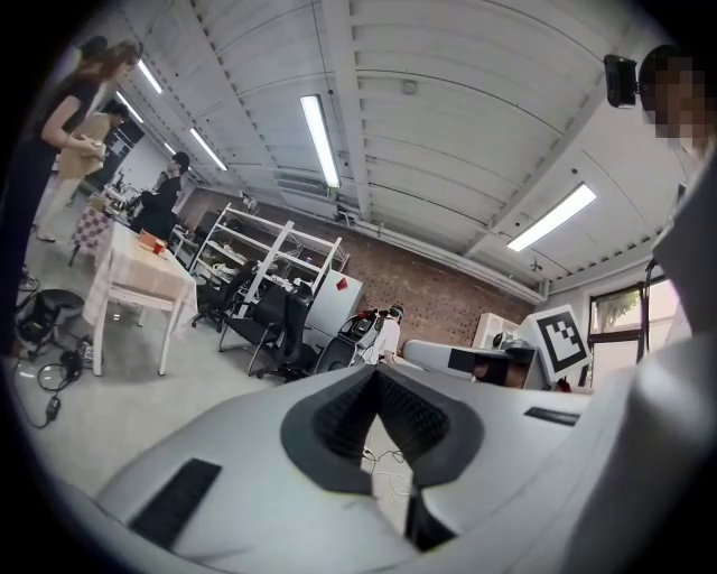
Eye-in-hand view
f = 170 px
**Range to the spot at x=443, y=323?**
251 cm

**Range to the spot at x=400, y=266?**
276 cm

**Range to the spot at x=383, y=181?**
198 cm

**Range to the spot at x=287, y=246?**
285 cm

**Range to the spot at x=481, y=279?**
263 cm

